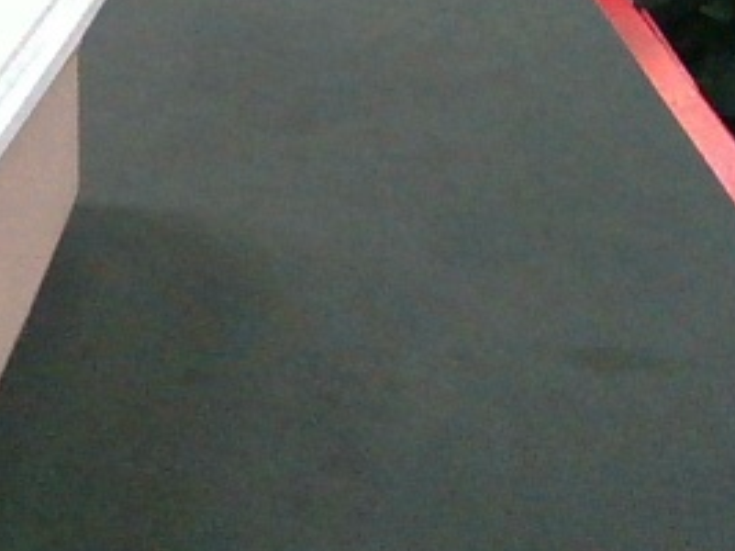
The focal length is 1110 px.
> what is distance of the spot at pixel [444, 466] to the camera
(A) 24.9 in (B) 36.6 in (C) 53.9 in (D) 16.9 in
D
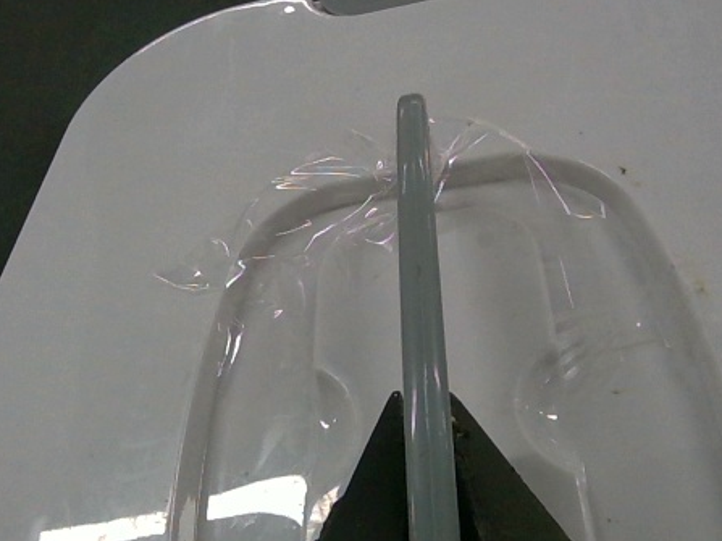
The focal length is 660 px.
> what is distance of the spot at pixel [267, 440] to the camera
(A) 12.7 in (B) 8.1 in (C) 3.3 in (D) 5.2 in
D
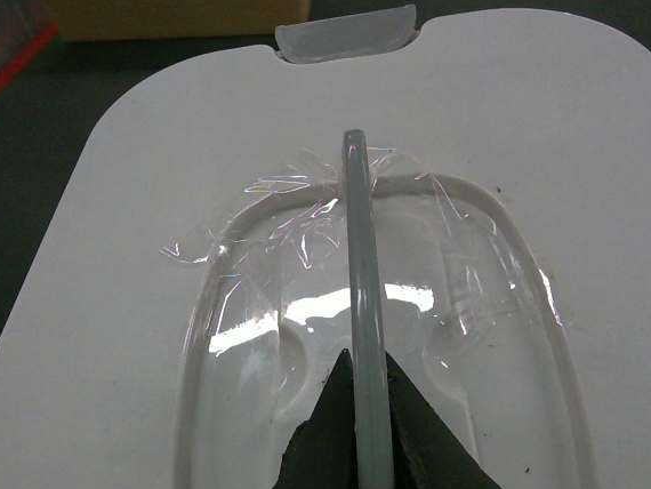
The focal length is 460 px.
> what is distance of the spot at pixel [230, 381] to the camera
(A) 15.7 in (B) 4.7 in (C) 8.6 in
B
